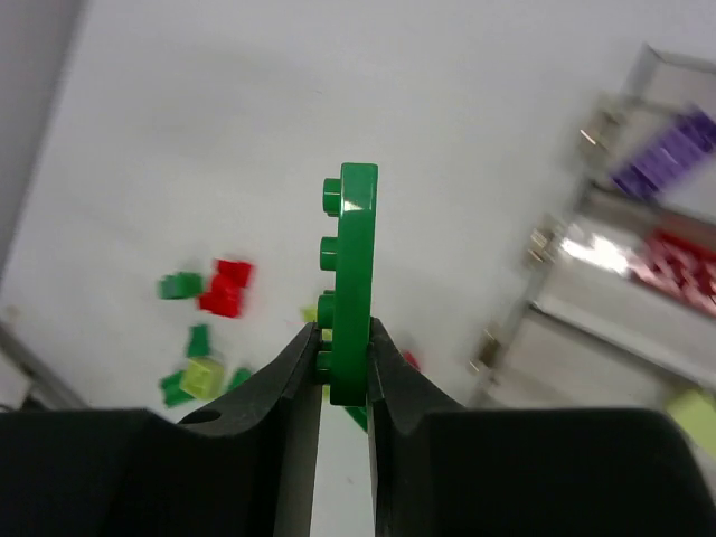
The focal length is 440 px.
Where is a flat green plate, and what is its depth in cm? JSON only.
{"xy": [358, 270], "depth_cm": 11.5}
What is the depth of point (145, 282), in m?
0.494
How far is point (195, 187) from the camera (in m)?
0.469
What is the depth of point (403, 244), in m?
0.366
